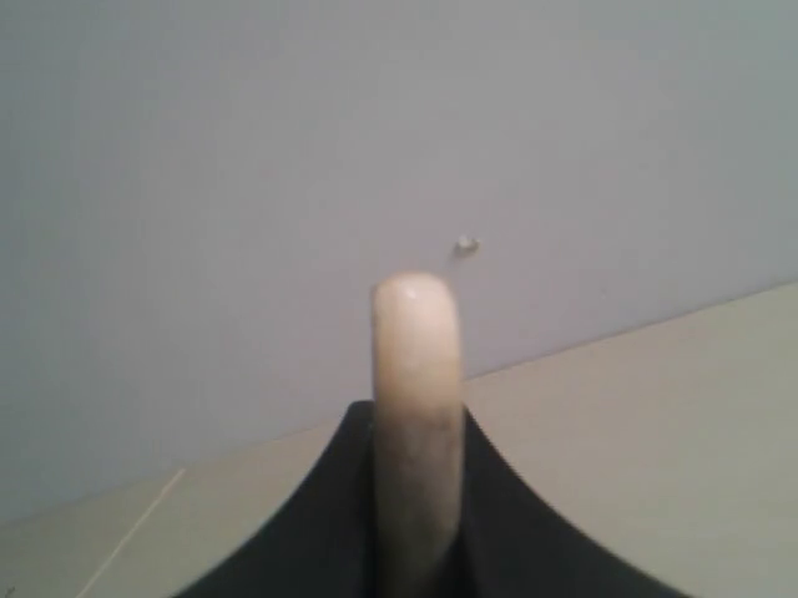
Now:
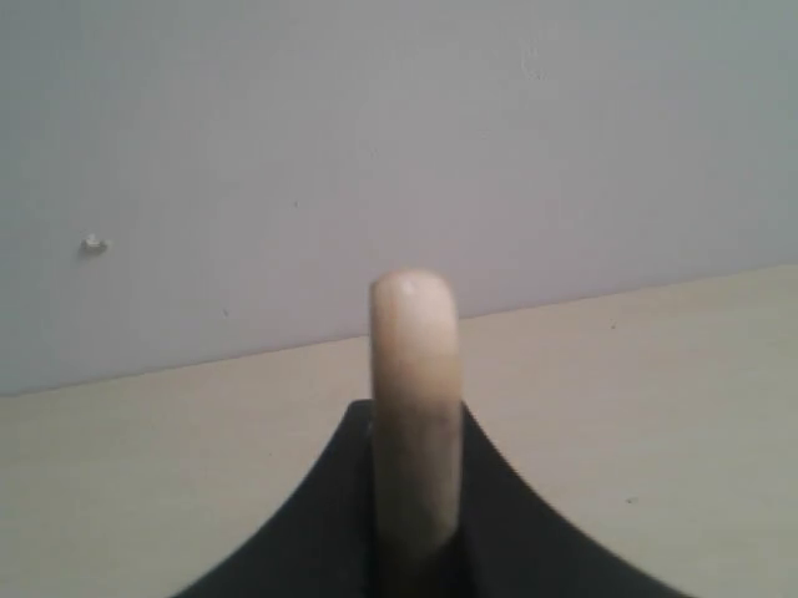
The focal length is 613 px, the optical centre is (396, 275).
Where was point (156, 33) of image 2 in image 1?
[515, 22]
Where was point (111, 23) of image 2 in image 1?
[471, 27]
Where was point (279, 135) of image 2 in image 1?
[652, 87]
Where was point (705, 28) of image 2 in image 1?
out of view
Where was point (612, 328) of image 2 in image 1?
out of view
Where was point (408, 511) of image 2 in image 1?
moved
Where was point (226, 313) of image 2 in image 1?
[602, 288]
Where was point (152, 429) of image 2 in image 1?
[567, 409]
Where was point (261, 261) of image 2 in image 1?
[638, 226]
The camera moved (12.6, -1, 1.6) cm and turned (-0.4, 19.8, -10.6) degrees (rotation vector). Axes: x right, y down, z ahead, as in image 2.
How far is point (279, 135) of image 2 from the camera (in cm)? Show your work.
Match in image 1: (652, 87)
Lens distortion: small
With the camera's turn undone = (652, 87) rotated by (0.4, -19.8, 10.6) degrees = (455, 126)
Disparity in x = 455 - 279 = 176 px
Pixels from centre = 455 - 396 = 59 px
Depth = (focal length * move right - pixels from centre * move ahead) / disparity = (613 * 12.6 - 59 * 1.6) / 176 = (7723.8 - 94.4) / 176 = 7629.4 / 176 = 43.3 cm
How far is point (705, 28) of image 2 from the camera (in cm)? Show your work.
Match in image 1: out of view, so can't triangulate
Estimated depth ~ 38.6 cm
